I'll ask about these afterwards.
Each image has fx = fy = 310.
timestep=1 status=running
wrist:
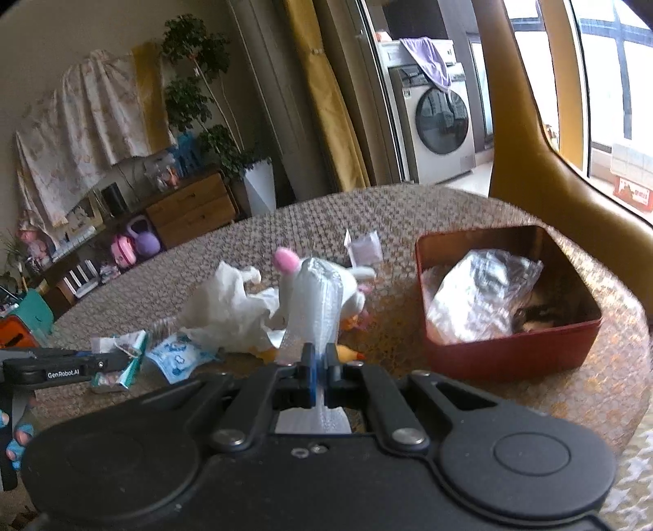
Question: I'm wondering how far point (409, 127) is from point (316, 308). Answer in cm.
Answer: 171.8 cm

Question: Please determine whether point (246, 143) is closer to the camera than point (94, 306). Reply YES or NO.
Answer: NO

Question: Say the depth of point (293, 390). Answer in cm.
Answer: 9.7 cm

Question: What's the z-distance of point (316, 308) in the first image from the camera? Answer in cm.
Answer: 14.6 cm

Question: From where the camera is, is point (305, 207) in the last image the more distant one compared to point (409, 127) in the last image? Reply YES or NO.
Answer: NO

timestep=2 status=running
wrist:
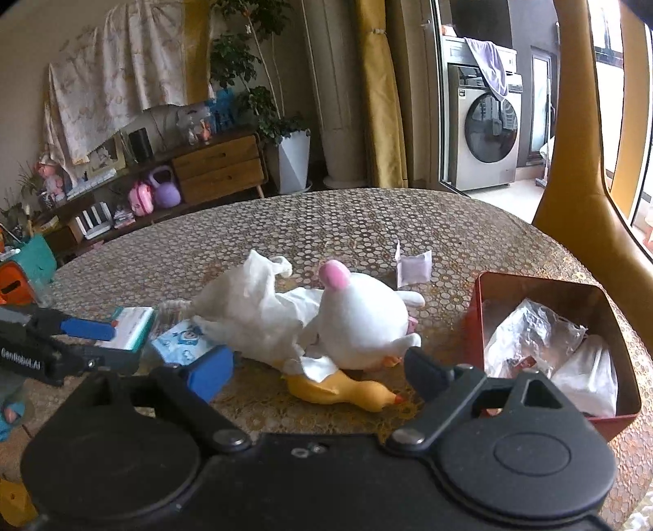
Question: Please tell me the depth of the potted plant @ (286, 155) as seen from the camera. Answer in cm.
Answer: 160.2 cm

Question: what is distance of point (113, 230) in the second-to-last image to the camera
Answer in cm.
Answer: 156.5 cm

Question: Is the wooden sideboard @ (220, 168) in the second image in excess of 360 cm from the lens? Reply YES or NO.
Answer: NO

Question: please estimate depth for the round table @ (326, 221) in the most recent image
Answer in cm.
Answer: 55.6 cm

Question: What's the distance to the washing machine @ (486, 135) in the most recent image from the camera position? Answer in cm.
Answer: 146.3 cm

